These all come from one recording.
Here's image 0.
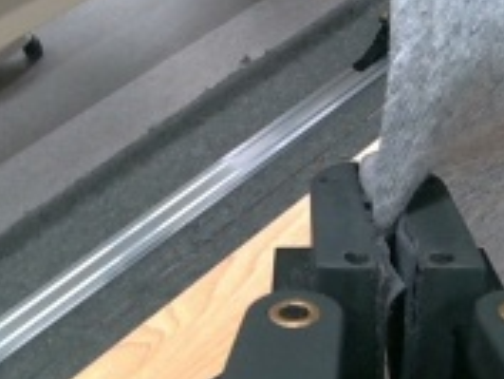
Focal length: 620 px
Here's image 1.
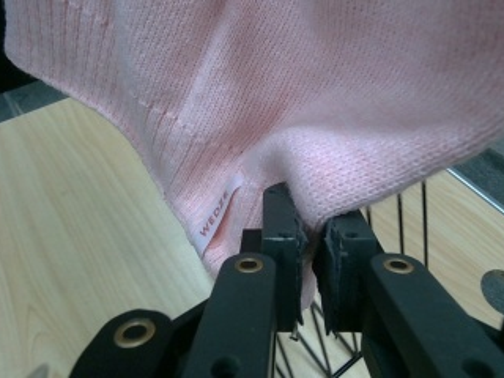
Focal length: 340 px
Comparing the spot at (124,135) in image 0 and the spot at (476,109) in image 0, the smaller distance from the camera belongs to the spot at (476,109) in image 0.
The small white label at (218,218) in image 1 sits 0.15 m from the camera.
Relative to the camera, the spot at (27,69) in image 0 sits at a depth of 1.73 m.
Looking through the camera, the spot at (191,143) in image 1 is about 0.15 m away.
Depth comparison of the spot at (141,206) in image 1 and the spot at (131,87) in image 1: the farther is the spot at (141,206) in image 1.
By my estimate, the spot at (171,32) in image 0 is 1.70 m from the camera.
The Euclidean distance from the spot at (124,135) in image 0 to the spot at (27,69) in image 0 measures 0.45 m.
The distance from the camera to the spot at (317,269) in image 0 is 0.08 m.
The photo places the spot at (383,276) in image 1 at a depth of 0.07 m.
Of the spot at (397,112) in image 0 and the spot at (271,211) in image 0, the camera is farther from the spot at (271,211) in image 0.
